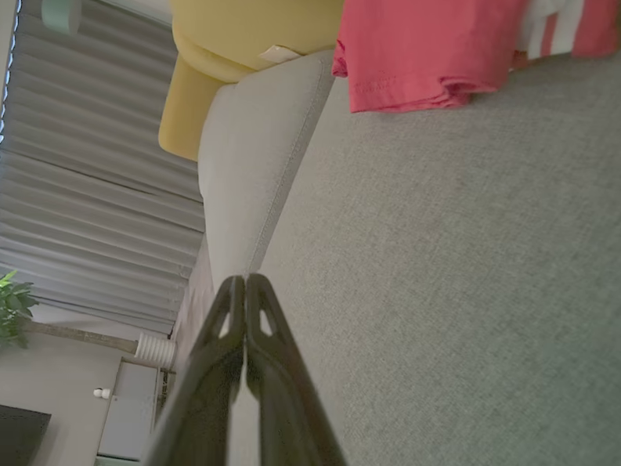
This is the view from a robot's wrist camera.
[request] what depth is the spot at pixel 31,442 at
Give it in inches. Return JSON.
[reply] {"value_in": 86.0}
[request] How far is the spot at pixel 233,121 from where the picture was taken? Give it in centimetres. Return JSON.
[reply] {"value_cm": 122.5}
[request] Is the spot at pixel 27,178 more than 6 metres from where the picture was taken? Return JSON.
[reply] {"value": false}
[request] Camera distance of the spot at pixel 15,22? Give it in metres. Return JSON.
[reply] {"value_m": 2.880}
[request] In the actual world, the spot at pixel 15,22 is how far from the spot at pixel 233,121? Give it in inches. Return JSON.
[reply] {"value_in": 122.0}
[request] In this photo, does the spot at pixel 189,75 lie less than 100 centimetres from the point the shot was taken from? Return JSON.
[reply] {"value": false}
